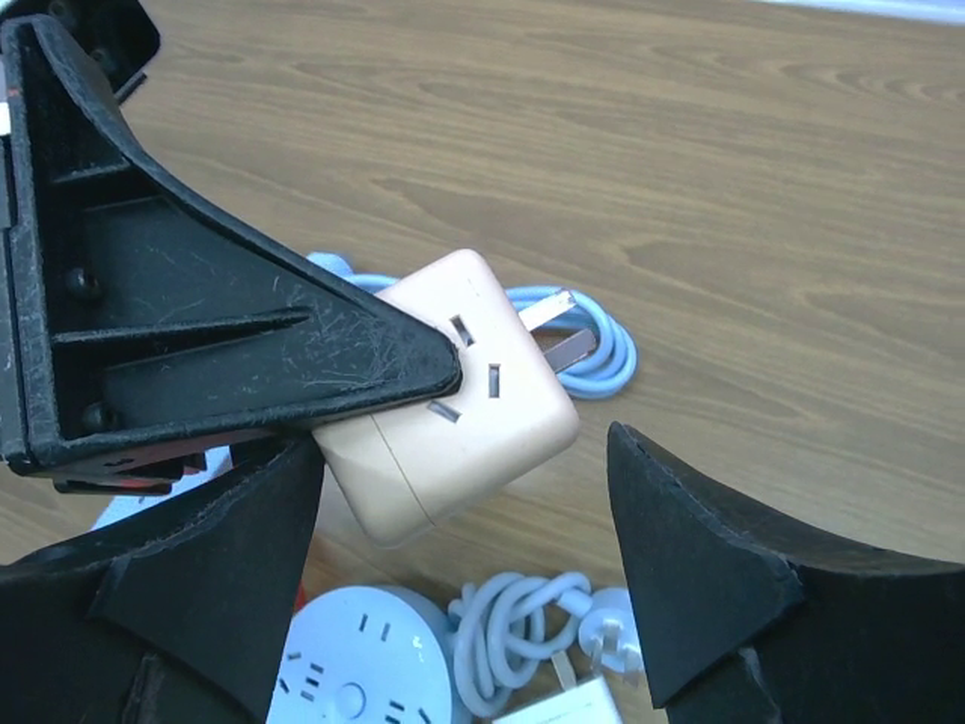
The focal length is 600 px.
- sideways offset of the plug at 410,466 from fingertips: left by 12 mm
